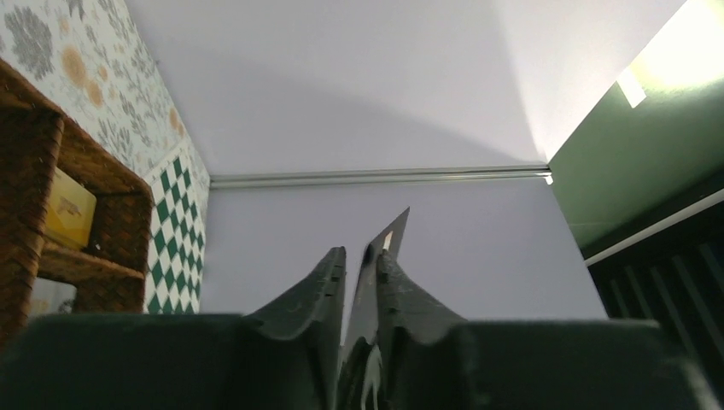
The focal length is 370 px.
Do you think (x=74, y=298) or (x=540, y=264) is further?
(x=540, y=264)

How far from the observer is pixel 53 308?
12.79 inches

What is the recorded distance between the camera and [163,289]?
598 mm

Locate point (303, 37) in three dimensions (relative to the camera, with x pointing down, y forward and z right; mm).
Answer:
(-284, 604, -100)

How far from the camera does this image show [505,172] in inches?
41.34

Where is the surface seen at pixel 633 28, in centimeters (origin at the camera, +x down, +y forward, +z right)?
(-33.2, 66.9, 49.8)

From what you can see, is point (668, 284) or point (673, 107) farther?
point (668, 284)

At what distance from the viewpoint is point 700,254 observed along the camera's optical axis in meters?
2.241

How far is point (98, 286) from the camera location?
1.176ft

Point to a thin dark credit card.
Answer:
(388, 237)

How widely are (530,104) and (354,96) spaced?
0.405m

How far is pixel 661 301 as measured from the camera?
7.636 feet

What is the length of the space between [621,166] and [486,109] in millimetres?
1813

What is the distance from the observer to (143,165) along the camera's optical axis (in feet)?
1.800

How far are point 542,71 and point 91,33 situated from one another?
0.754 metres

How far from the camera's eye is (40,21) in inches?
13.73

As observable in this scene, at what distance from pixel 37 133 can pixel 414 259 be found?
771mm

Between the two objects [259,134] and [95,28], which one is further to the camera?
[259,134]
